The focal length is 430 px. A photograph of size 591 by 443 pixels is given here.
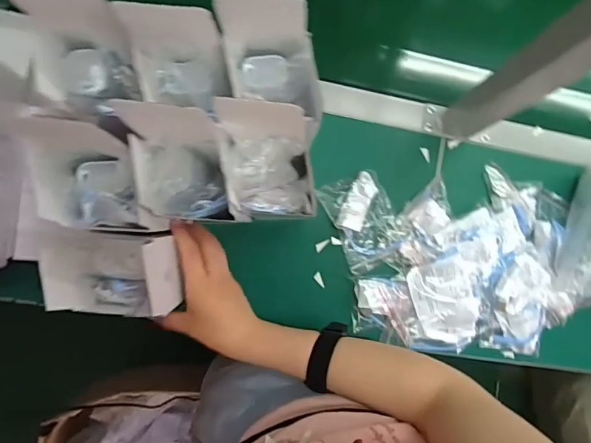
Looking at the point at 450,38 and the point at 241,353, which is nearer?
the point at 241,353

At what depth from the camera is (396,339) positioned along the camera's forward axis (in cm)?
55.6

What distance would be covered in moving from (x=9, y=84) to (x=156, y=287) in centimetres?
25.2

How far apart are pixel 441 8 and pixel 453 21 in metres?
0.036

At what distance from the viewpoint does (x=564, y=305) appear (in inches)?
21.35

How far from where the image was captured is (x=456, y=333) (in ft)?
1.776

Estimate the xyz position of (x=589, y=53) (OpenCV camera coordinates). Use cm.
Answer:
(22.3, -12.8, 29.1)

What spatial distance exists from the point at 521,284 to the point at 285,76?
1.325 ft

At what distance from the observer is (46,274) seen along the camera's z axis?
376 millimetres

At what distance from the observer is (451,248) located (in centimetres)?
53.9

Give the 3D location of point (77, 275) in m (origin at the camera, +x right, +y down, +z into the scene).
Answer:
(-0.180, 0.046, 0.395)

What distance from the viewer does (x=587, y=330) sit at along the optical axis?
68.4 cm

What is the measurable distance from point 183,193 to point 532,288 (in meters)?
0.454

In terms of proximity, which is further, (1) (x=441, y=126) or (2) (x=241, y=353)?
(1) (x=441, y=126)

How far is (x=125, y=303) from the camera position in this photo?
417 mm

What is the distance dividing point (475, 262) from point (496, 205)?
0.284 feet

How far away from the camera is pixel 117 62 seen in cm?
39.7

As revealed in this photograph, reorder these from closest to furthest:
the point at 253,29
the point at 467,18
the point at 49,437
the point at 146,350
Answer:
the point at 253,29 < the point at 467,18 < the point at 49,437 < the point at 146,350

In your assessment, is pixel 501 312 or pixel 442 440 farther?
pixel 501 312

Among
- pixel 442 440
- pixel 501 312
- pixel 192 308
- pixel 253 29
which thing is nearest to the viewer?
pixel 442 440

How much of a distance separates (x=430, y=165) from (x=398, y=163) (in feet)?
0.147

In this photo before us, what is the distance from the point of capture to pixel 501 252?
0.543 m

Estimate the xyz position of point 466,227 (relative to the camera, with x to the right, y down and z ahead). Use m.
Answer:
(0.228, 0.008, 0.536)
